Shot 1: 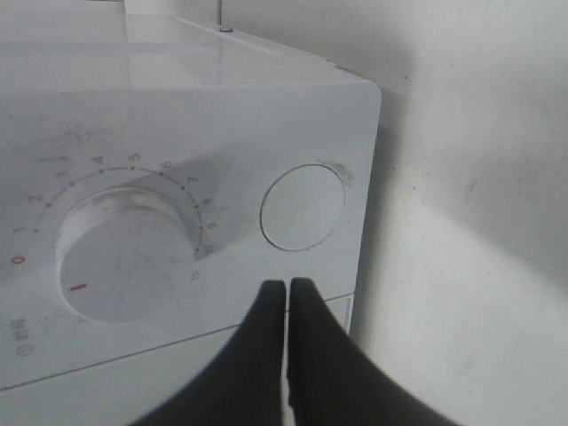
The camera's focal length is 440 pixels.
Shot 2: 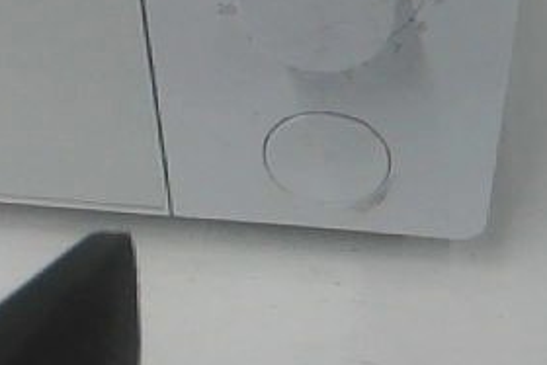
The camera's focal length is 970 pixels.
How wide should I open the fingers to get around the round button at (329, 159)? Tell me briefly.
Approximately 0.035 metres.
